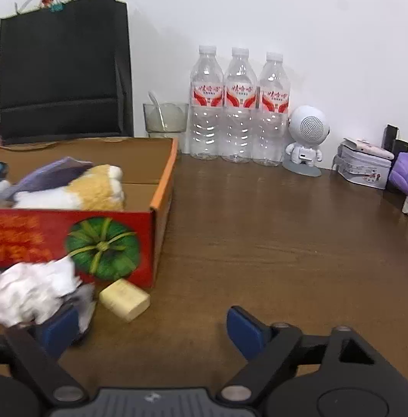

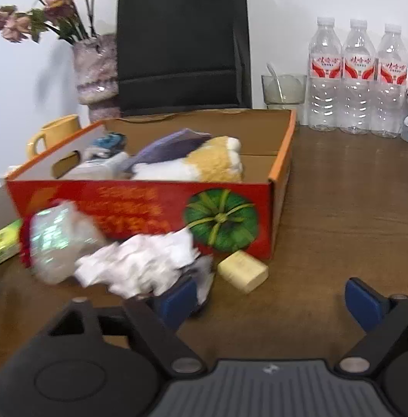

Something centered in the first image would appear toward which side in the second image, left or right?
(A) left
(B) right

(B) right

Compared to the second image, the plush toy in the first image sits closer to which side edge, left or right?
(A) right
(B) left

(B) left

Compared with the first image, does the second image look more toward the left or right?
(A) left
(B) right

(A) left

